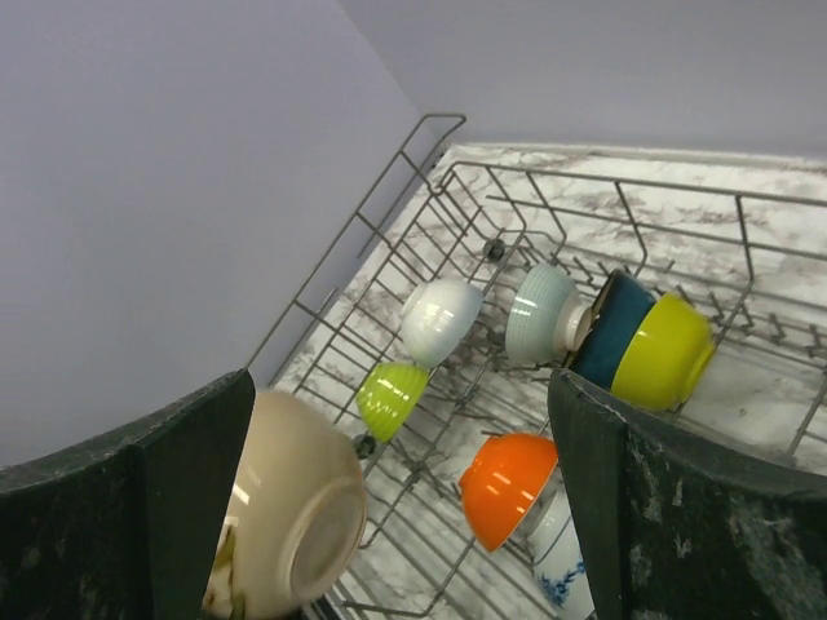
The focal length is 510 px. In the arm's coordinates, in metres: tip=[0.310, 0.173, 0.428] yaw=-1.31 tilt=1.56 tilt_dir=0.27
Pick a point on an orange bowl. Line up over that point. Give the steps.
Orange bowl: pixel (507, 477)
Spot straight below the gripper: (684, 603)
Offset right in the picture ≈ -0.090 m
Offset up in the picture ≈ 0.086 m
Picture right, in the arm's axes = (cos(yaw), sin(yaw)) = (cos(-1.31), sin(-1.31)) = (0.258, -0.966)
Picture up, in the arm's axes = (-sin(yaw), cos(yaw)) = (0.966, 0.258)
Move = offset right · picture right + offset up · picture up = -0.090 · (0.258, -0.966) + 0.086 · (0.966, 0.258) = (0.060, 0.109) m
Goal = tip + move = (0.310, 0.173) + (0.060, 0.109) = (0.370, 0.282) m
Distance to move = √(0.060² + 0.109²) = 0.124 m
Lined up before moving (within 0.02 m)? 0.124 ≥ 0.02, so no
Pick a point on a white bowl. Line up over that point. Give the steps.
White bowl: pixel (441, 310)
Spot straight below the gripper: (684, 603)
Offset right in the picture ≈ -0.146 m
Offset up in the picture ≈ 0.295 m
Picture right, in the arm's axes = (cos(yaw), sin(yaw)) = (cos(-1.31), sin(-1.31)) = (0.258, -0.966)
Picture up, in the arm's axes = (-sin(yaw), cos(yaw)) = (0.966, 0.258)
Move = offset right · picture right + offset up · picture up = -0.146 · (0.258, -0.966) + 0.295 · (0.966, 0.258) = (0.247, 0.217) m
Goal = tip + move = (0.310, 0.173) + (0.247, 0.217) = (0.557, 0.390) m
Distance to move = √(0.247² + 0.217²) = 0.329 m
Lined up before moving (within 0.02 m)? 0.329 ≥ 0.02, so no
